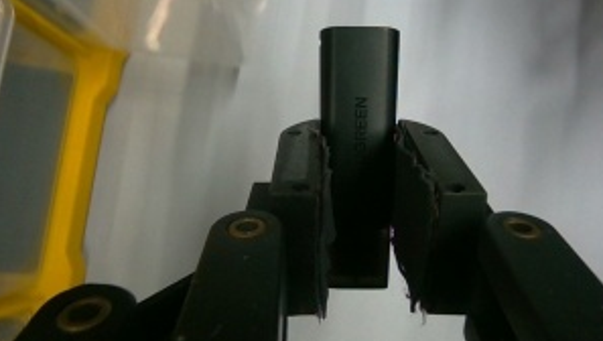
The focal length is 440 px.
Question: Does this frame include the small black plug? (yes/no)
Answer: Yes.

